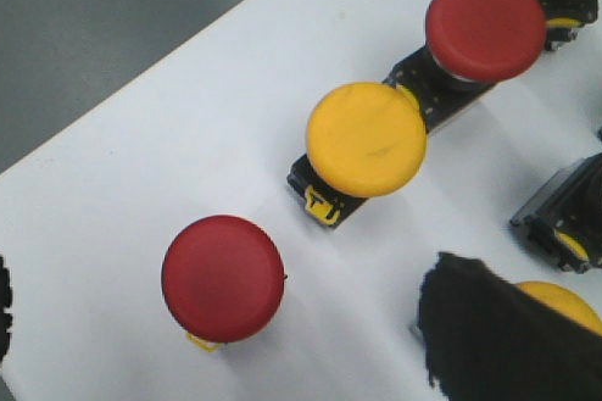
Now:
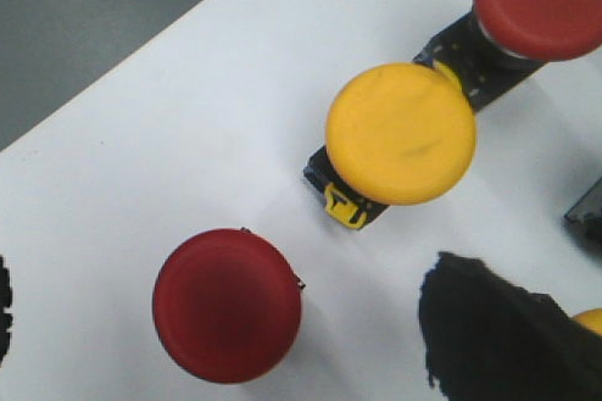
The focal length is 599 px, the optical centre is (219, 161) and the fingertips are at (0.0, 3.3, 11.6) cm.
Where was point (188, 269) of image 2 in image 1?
[192, 248]
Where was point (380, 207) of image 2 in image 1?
[351, 204]
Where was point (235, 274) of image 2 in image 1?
[231, 251]
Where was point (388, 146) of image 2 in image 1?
[355, 148]
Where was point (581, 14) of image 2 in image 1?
[511, 44]
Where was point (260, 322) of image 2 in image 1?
[251, 290]
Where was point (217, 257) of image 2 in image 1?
[217, 238]
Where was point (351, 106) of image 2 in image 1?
[326, 115]
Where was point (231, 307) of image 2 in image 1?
[228, 279]
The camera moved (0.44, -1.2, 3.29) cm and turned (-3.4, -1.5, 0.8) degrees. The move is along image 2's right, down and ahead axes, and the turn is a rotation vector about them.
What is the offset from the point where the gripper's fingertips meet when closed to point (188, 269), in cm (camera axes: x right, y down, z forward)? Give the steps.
In image 1: (192, 248)
Lens distortion: small
With the camera's turn undone = (192, 248) rotated by (3.4, 1.5, -0.8) degrees = (209, 212)
Shift in y = 212 - 269 = -57 px
Pixels from centre = 212 - 161 = 51 px
Depth = (focal length × move down - pixels from centre × move ahead) / shift = (599 × (-1.2) - 51 × 3.29) / (-57) = (-718.8 - 167.79) / (-57) = -886.59 / (-57) = 15.6 cm
Right of the camera = (x - centre x) × depth / focal length = (188 - 219) × 15.6 / 599 = -0.8 cm
Down from the camera = (y - centre y) × depth / focal length = (269 - 161) × 15.6 / 599 = 2.8 cm
From the fingertips = (right, down, depth) - fingertips = (-0.8, 2.8, 15.6) - (0.0, 3.3, 11.6) = (-0.8, -0.5, 4.0) cm
Would closing now pinch that exact spot? no
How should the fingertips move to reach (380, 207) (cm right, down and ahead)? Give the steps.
In image 1: (351, 204)
Lens distortion: small
With the camera's turn undone = (351, 204) rotated by (3.4, 1.5, -0.8) degrees = (368, 167)
Shift in y = 167 - 207 = -40 px
Pixels from centre = 167 - 161 = 6 px
Depth = (focal length × move down - pixels from centre × move ahead) / shift = (599 × (-1.2) - 6 × 3.29) / (-40) = (-718.8 - 19.74) / (-40) = -738.54 / (-40) = 18.5 cm
Right of the camera = (x - centre x) × depth / focal length = (380 - 219) × 18.5 / 599 = 5.0 cm
Down from the camera = (y - centre y) × depth / focal length = (207 - 161) × 18.5 / 599 = 1.4 cm
From the fingertips = (right, down, depth) - fingertips = (5.0, 1.4, 18.5) - (0.0, 3.3, 11.6) = (5.0, -1.9, 6.9) cm
Would closing now pinch that exact spot? no
